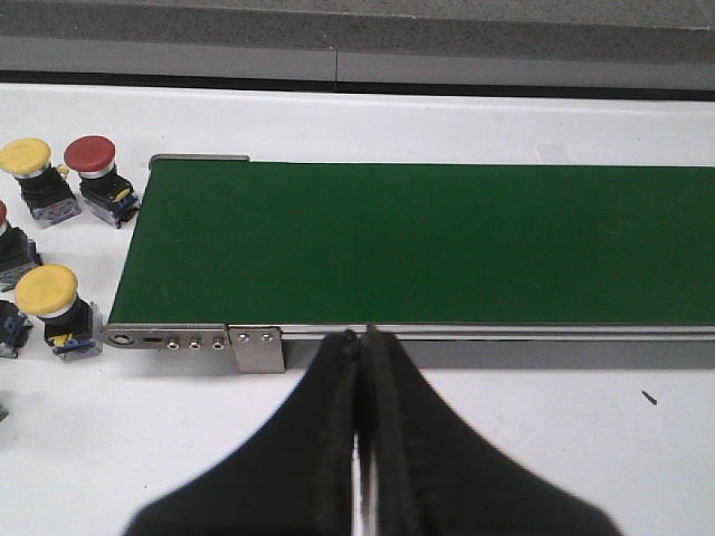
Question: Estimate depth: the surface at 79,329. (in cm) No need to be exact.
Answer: 39

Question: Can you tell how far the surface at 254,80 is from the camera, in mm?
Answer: 601

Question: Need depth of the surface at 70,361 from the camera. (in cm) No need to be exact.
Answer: 41

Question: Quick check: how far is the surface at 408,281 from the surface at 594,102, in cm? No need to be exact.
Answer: 38

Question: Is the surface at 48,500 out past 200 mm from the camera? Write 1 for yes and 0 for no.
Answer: 1

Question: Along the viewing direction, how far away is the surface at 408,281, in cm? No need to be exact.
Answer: 38

